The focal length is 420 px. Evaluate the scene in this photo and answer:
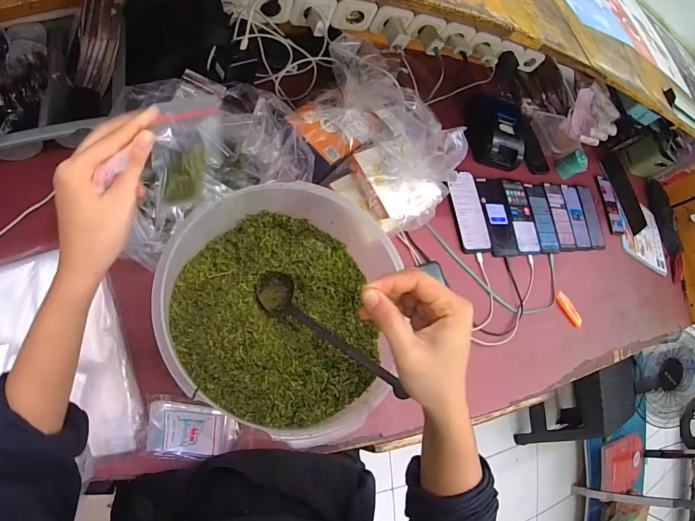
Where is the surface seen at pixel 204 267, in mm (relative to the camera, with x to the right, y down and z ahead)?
(-157, 7, 442)

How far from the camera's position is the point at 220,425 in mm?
527

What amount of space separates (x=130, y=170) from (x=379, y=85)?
500 millimetres

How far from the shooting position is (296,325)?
45.1cm

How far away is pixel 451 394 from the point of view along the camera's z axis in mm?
283

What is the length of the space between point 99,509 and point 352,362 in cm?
43.5

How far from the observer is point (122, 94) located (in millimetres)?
502

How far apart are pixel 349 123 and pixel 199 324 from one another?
42.9 cm

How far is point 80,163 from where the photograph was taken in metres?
0.226

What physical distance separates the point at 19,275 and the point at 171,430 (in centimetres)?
31.9

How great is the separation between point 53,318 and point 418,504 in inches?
13.94

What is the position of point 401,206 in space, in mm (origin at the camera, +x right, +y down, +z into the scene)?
(81, -79, 619)

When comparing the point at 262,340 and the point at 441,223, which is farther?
the point at 441,223

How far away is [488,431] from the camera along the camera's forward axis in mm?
1638

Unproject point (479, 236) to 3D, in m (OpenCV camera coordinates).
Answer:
(0.265, -0.050, 0.802)

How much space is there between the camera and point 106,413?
0.452 meters

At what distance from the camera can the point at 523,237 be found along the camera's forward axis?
854mm

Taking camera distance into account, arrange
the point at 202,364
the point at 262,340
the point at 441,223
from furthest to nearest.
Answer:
the point at 441,223 > the point at 262,340 > the point at 202,364

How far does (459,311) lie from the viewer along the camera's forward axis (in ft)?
0.937

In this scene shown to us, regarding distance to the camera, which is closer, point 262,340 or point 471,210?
point 262,340

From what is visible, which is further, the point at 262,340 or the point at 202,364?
the point at 262,340

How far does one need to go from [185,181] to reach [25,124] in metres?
0.438

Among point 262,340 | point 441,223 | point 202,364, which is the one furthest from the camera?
point 441,223
